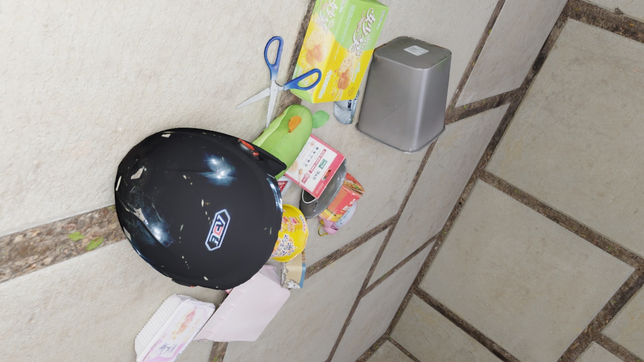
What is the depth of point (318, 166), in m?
1.02
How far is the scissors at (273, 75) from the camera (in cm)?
84.0
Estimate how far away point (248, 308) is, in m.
1.12
